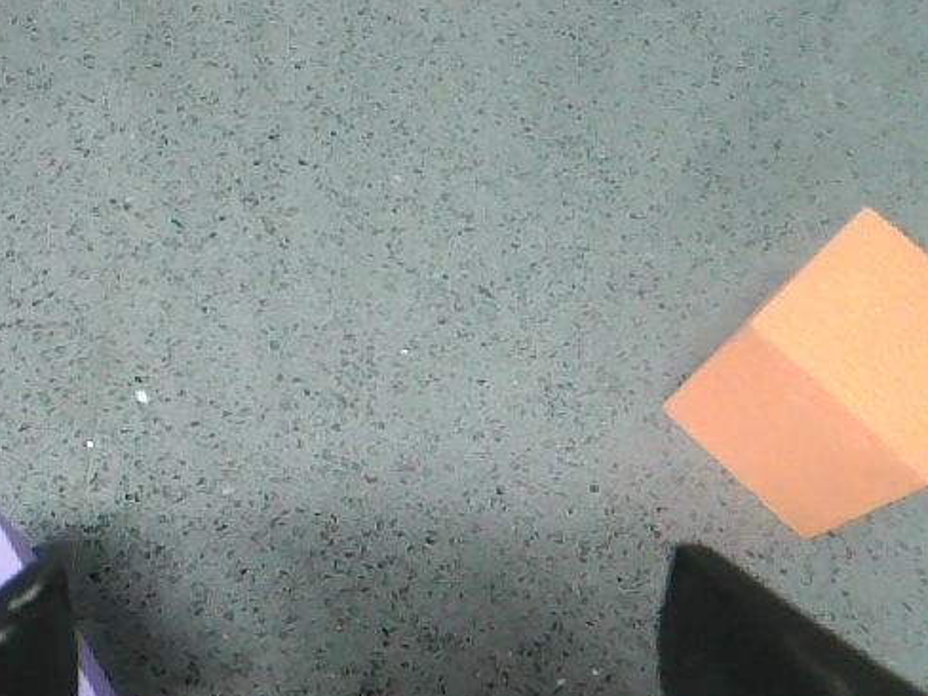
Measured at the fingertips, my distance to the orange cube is 0.178 m.
